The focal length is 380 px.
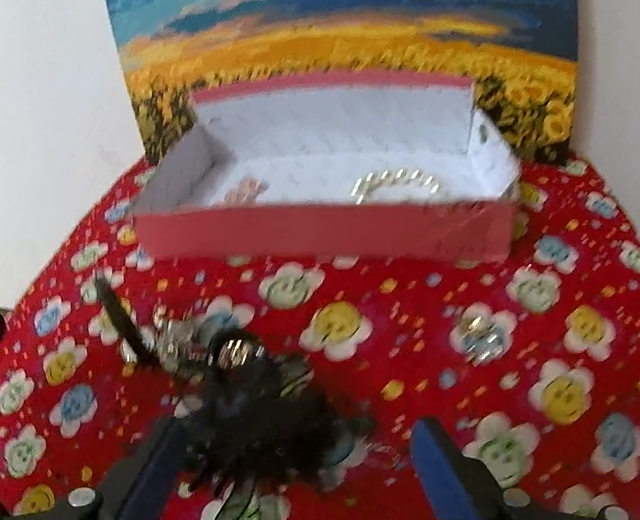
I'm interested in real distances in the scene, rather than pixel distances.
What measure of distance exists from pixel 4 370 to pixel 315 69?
39.4 centimetres

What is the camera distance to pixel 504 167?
26.8cm

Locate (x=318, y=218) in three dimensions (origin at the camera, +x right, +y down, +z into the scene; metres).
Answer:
(-0.001, -0.026, 0.236)

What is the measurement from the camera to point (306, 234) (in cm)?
24.7

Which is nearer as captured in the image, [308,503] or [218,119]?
[308,503]

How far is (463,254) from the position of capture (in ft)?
0.79

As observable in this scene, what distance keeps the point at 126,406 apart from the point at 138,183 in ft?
0.98

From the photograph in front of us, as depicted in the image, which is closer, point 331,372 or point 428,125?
point 331,372

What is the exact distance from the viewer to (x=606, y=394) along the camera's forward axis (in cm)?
15.9

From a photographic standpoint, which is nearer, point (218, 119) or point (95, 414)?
point (95, 414)

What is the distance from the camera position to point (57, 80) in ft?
1.41

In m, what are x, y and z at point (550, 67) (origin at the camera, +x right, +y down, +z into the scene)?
(0.226, -0.200, 0.292)

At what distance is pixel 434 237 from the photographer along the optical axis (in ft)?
0.77

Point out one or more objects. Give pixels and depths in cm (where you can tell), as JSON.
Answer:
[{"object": "pink box", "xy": [327, 231], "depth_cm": 24.3}, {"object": "sunflower painting", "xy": [339, 17], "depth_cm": 31.4}, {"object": "pearl bracelet", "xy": [396, 177]}]

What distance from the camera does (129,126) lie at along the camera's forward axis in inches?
18.83

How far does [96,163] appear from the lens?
0.53 meters

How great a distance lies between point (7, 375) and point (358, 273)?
11.23 inches

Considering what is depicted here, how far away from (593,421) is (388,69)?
1.101ft
